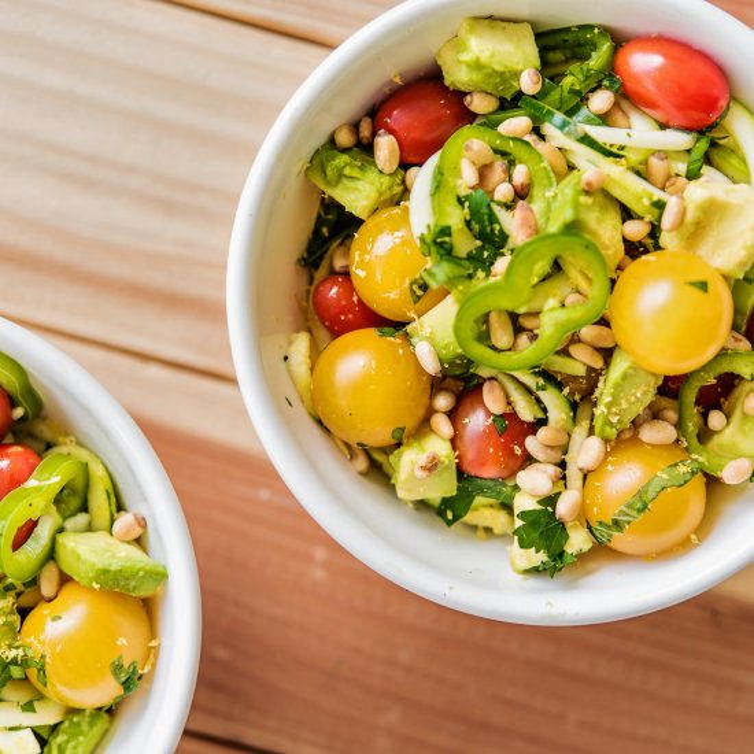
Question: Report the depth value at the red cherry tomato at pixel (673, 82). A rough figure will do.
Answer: From the look of it, the red cherry tomato at pixel (673, 82) is 36 centimetres from the camera.

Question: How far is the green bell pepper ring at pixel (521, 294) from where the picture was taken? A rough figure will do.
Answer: The z-distance from the camera to the green bell pepper ring at pixel (521, 294) is 36 centimetres.

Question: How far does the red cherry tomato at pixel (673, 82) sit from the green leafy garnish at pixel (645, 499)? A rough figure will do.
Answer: Between the green leafy garnish at pixel (645, 499) and the red cherry tomato at pixel (673, 82), the distance is 9 centimetres.

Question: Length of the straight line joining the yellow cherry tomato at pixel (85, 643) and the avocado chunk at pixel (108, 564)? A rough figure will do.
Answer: The straight-line distance between the yellow cherry tomato at pixel (85, 643) and the avocado chunk at pixel (108, 564) is 2 centimetres.

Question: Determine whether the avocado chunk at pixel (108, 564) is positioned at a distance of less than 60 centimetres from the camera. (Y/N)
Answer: Y

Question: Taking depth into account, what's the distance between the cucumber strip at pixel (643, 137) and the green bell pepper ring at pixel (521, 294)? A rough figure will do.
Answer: The estimated distance from the green bell pepper ring at pixel (521, 294) to the cucumber strip at pixel (643, 137) is 4 centimetres.

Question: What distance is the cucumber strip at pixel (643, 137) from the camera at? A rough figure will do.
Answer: The cucumber strip at pixel (643, 137) is at a depth of 37 centimetres.

